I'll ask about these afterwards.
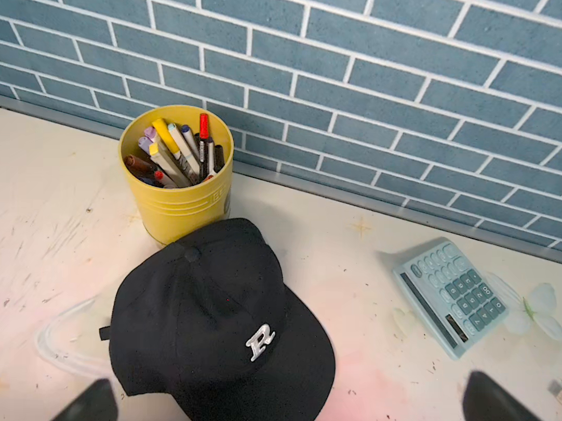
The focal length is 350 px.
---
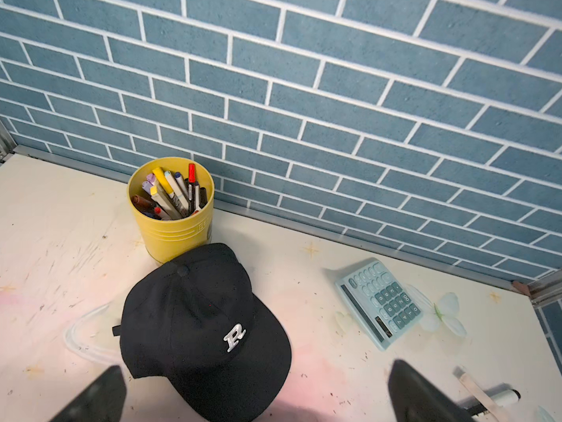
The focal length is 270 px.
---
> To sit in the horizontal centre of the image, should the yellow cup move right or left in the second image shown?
right
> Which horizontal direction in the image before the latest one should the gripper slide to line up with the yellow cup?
left
